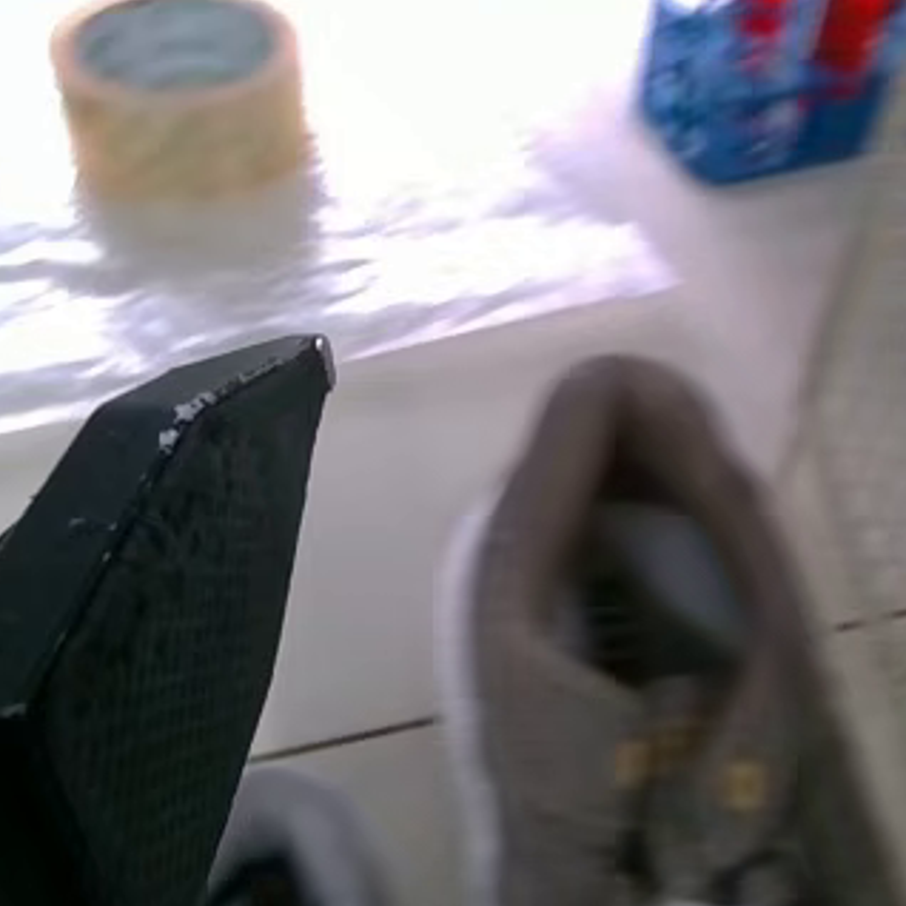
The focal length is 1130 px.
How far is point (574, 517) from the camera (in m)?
0.25
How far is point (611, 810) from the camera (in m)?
0.21
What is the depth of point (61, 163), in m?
0.43
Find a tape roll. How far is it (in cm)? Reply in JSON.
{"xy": [180, 89], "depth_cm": 41.8}
